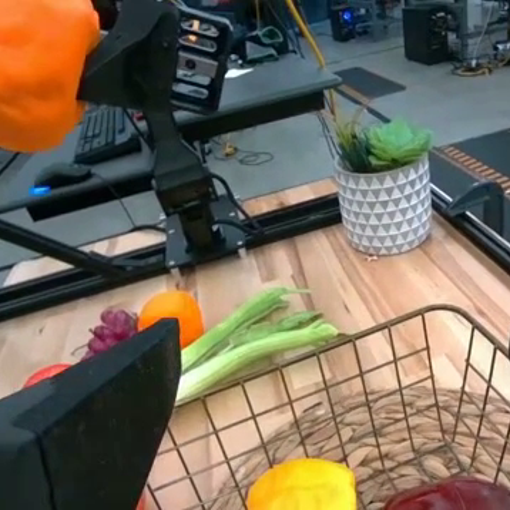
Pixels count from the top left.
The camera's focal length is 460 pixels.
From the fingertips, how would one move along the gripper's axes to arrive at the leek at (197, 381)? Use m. I'd say 0.127m to the left, 0.232m down and 0.303m forward.
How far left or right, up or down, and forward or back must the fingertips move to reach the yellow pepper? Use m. Move 0.011m to the left, 0.191m down and 0.135m forward.
